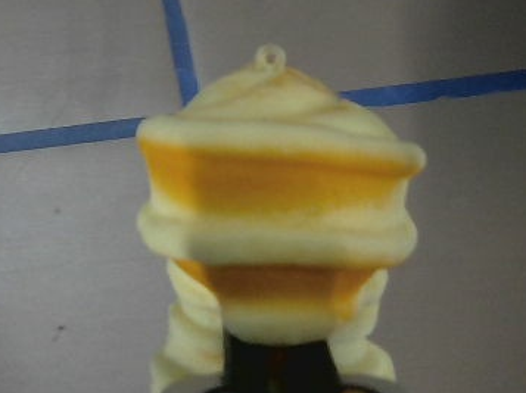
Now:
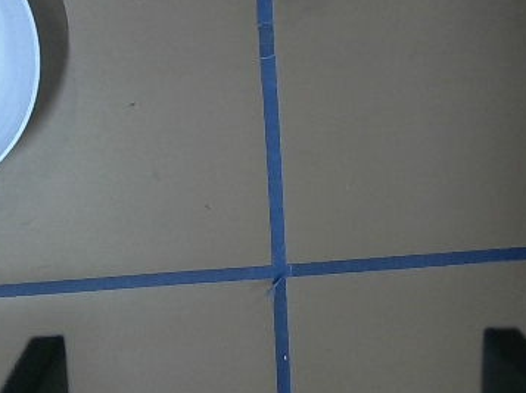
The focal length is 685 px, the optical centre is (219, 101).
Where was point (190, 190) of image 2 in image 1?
out of view
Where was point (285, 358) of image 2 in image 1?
out of view
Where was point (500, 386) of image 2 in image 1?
on the gripper
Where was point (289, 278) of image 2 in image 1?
out of view
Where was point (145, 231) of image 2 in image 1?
out of view
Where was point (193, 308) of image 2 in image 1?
out of view
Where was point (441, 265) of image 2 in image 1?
out of view
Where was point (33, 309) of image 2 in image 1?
out of view
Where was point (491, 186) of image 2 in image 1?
out of view
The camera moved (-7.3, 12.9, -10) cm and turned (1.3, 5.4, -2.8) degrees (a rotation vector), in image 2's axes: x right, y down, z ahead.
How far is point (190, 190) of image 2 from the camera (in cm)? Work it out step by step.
Match in image 1: out of view, so can't triangulate
Depth by eye ≈ 48.0 cm
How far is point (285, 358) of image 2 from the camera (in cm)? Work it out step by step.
Match in image 1: out of view, so can't triangulate
Depth by eye ≈ 50.7 cm
